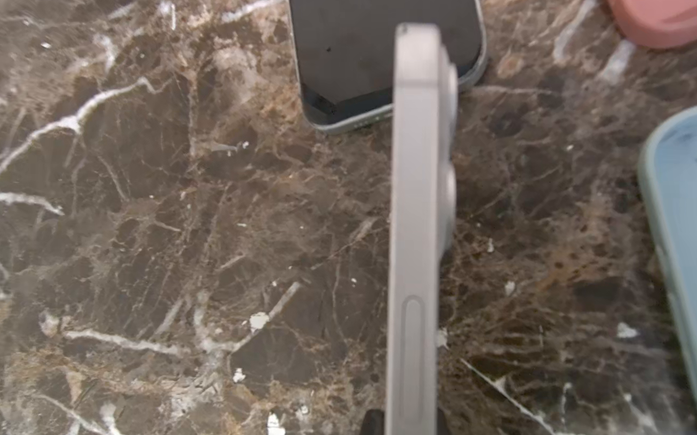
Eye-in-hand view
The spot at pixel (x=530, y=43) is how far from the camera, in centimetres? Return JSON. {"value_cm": 11.1}
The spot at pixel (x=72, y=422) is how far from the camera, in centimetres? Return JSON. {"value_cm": 20.1}
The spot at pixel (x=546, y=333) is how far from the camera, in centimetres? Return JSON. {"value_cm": 10.1}
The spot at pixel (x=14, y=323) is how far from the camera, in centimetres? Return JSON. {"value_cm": 23.2}
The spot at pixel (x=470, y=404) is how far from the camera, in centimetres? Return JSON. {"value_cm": 11.0}
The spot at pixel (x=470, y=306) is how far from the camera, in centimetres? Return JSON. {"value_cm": 11.3}
